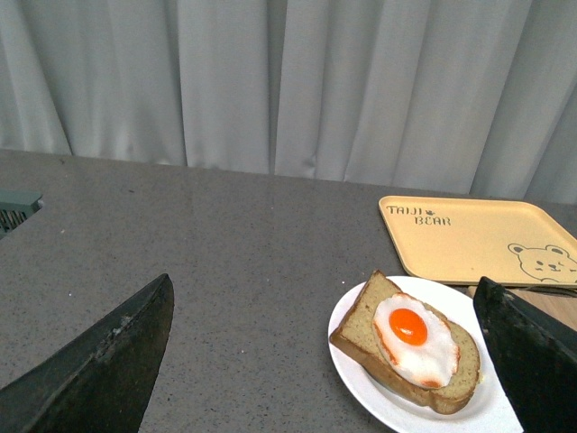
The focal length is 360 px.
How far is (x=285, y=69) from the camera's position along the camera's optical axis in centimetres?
61.5

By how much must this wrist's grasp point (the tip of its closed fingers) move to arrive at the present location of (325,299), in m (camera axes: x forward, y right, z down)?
(0.356, 0.037, 0.081)

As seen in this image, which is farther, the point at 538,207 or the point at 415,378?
the point at 538,207

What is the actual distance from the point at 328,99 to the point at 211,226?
1.018ft

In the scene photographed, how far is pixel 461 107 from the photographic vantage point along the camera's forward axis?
2.074 feet

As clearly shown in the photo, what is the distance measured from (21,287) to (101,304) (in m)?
0.112

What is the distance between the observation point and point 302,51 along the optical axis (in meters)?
0.599

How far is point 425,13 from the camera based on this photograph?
55.3 cm

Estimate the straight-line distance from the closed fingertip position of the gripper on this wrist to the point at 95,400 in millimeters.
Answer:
60

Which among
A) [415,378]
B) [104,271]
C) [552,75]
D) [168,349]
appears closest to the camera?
[415,378]

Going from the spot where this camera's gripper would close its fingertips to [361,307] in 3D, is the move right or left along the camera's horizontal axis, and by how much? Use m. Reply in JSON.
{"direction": "right", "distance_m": 0.068}

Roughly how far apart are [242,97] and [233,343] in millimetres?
448

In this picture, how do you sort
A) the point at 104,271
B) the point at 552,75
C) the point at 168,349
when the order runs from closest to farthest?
the point at 168,349
the point at 104,271
the point at 552,75

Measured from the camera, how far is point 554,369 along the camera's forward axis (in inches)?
2.84

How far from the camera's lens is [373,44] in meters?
0.592

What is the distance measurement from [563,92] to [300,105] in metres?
0.446

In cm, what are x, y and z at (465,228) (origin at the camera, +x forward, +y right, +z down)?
(62.7, 31.1, 1.2)

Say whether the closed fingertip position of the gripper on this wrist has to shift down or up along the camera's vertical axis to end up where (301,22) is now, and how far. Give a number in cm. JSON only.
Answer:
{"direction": "up", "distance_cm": 33.8}

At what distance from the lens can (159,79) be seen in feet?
2.171

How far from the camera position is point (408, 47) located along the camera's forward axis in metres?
0.580

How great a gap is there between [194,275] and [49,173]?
1.472 ft

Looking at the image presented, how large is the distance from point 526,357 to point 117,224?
59.3 cm

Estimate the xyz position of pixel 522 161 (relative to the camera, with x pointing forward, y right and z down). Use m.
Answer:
(0.679, 0.446, -0.115)

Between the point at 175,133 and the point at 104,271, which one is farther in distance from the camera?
the point at 175,133

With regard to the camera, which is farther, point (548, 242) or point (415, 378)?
point (548, 242)

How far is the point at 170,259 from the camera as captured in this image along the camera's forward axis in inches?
19.96

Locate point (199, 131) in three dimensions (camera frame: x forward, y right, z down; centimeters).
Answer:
(71.0, -17.4, -17.8)
